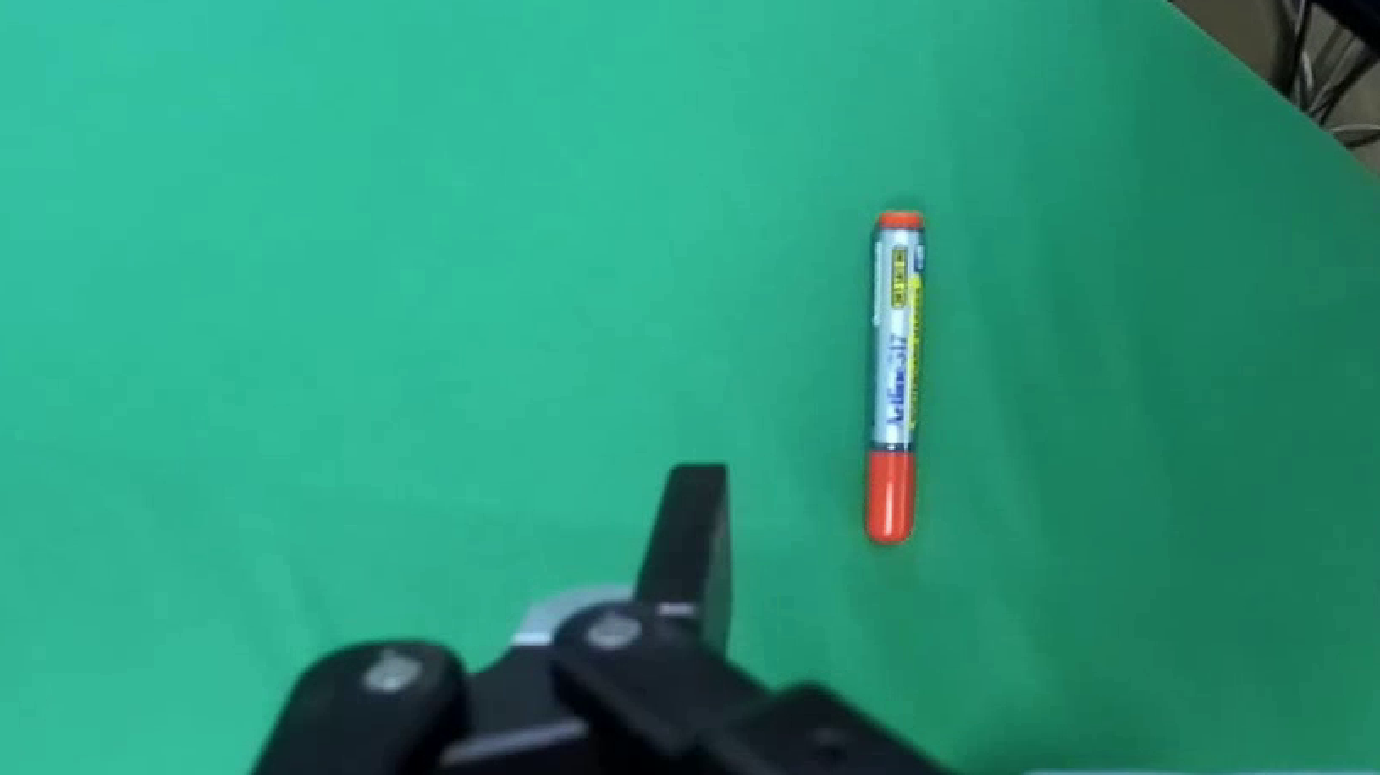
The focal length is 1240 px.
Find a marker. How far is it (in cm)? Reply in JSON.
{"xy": [894, 308], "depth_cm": 47.5}
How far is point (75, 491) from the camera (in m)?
0.467
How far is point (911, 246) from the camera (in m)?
0.473
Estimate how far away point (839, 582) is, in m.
0.495
